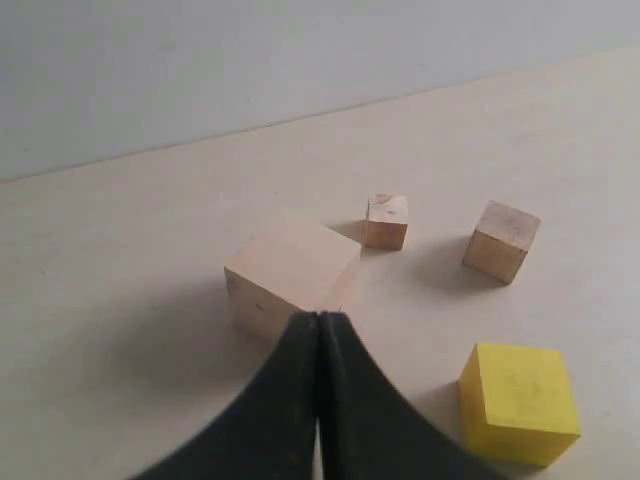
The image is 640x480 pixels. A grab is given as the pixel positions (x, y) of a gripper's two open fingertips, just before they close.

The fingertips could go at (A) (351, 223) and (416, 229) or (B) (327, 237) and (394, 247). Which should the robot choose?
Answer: A

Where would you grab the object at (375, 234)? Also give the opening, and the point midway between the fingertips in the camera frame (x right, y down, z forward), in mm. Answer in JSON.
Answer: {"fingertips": [[354, 226], [413, 231]], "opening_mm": 59, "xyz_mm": [67, 12, 501]}

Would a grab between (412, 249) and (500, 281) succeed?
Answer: No

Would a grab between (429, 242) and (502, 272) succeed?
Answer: No

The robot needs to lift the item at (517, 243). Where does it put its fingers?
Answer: [[463, 230], [535, 261]]

